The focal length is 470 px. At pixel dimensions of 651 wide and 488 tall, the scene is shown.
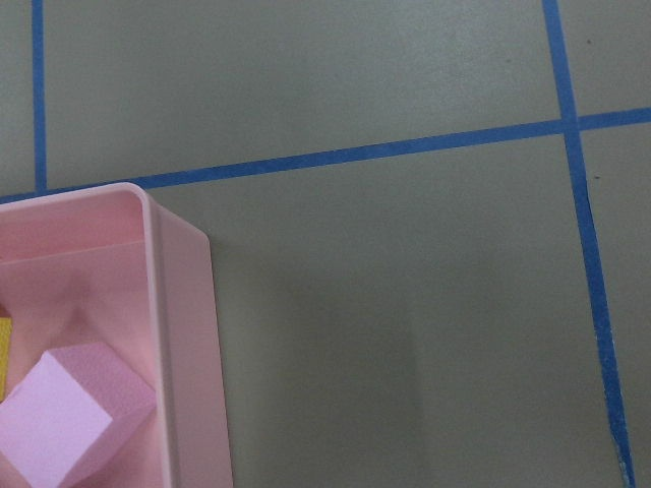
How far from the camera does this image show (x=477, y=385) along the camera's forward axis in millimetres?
309

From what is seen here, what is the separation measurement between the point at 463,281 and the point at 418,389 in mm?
79

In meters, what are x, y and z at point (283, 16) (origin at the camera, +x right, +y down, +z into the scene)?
(-0.032, -0.172, 0.356)

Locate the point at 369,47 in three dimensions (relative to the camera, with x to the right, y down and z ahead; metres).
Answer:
(0.032, -0.143, 0.344)

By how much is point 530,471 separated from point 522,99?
24.7 centimetres

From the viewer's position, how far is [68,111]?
374 mm

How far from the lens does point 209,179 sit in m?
0.351

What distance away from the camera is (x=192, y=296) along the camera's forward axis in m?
0.293

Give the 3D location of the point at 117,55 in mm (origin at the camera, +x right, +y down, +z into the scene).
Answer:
(-166, -149, 373)

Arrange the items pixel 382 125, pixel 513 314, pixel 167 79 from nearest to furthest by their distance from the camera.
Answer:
pixel 513 314
pixel 382 125
pixel 167 79

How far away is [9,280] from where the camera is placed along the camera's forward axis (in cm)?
36.2

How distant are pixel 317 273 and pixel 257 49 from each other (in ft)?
0.581

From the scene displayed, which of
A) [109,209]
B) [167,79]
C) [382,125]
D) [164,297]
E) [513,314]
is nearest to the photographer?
[164,297]

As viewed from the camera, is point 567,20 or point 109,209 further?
point 567,20

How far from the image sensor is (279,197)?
34.1 cm

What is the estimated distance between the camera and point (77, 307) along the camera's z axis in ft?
1.151

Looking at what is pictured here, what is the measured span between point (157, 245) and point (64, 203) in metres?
0.057

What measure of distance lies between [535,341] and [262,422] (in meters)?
0.191

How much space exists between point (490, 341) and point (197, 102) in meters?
0.274

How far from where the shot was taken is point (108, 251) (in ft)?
1.157

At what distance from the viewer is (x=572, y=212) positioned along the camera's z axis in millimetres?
312

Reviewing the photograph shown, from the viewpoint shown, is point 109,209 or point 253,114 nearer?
point 109,209

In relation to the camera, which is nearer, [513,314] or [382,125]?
[513,314]
